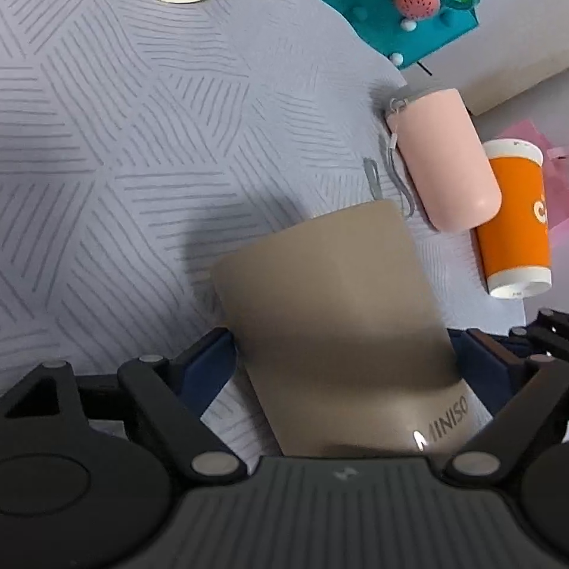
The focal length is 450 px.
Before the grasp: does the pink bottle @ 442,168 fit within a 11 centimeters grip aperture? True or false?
True.

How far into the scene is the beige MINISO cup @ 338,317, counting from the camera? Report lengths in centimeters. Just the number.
13

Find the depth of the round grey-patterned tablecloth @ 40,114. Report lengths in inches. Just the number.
5

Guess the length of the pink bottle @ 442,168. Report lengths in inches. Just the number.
4

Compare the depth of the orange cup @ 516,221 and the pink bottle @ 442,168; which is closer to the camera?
pink bottle

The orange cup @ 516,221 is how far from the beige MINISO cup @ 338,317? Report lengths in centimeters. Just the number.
29

